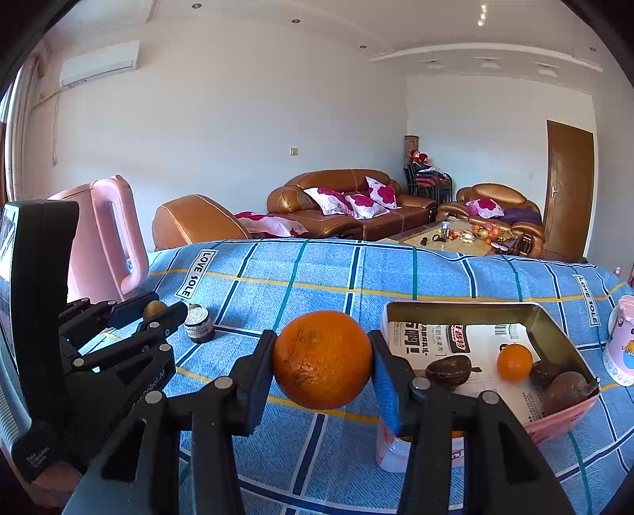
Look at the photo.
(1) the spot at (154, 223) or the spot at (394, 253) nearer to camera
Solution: Measured from the camera, the closer of the spot at (154, 223) and the spot at (394, 253) is the spot at (394, 253).
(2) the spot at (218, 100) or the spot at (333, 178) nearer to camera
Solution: Measured from the camera, the closer of the spot at (218, 100) and the spot at (333, 178) is the spot at (218, 100).
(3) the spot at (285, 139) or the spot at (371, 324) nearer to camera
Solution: Measured from the camera, the closer of the spot at (285, 139) and the spot at (371, 324) is the spot at (371, 324).
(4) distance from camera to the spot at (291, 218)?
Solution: The estimated depth of the spot at (291, 218) from the camera is 2.10 m.
